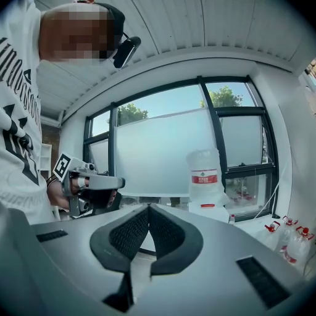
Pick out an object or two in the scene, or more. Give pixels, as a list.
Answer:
- big water jug (205, 179)

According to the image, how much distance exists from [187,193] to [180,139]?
77.4 cm

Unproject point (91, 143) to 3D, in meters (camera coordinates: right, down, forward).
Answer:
(-1.529, -0.340, 1.827)

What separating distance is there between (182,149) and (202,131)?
38.3 cm

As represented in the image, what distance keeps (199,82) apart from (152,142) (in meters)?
1.247

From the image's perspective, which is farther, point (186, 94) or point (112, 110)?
point (112, 110)

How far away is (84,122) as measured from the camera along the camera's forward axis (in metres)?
1.854

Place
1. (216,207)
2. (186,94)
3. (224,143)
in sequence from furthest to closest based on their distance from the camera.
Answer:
(186,94)
(224,143)
(216,207)

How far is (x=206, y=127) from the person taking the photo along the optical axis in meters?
1.232

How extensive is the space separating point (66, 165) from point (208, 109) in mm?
1531

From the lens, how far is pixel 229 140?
115.8 cm

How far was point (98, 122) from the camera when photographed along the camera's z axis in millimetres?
1879

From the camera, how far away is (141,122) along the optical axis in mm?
1528

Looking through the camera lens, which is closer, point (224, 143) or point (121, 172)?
point (224, 143)

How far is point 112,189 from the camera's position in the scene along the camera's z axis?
0.619 feet

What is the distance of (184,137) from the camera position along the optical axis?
1.308 meters

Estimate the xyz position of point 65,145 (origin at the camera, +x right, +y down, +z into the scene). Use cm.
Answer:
(-235.4, -32.8, 170.1)

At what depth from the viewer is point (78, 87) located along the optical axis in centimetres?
125.2
